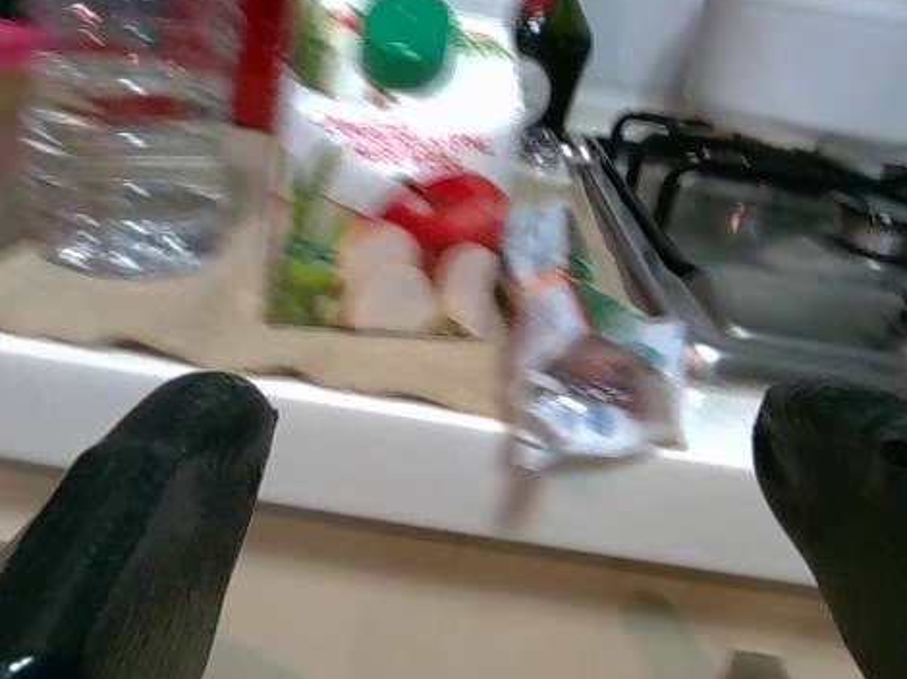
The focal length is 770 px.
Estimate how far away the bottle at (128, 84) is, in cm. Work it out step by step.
Physical span ~ 5.9 cm
Edges: (31, 84), (232, 84)
Span in pixels = 232 - 31 = 201 px
Distance from the camera = focal length * physical span / span in pixels = 770 * 5.9 / 201 = 22.6 cm
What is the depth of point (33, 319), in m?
0.213
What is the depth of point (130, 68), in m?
0.229
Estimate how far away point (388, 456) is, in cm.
20.4
